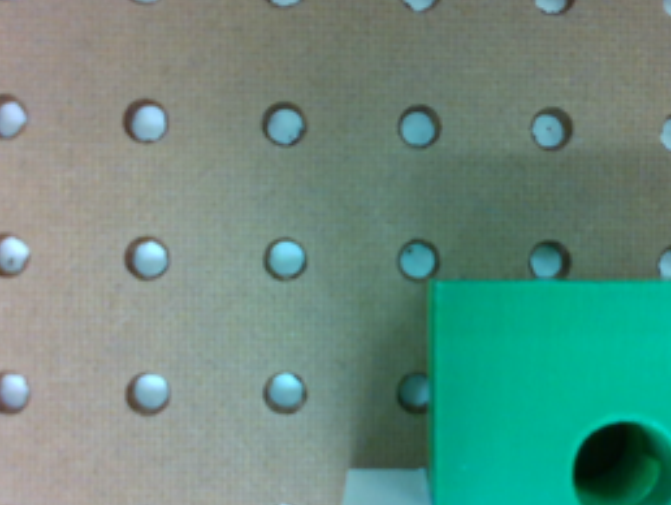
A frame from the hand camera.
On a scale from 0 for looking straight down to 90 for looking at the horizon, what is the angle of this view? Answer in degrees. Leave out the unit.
2
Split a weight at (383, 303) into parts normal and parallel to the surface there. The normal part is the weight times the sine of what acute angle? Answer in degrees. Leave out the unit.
90
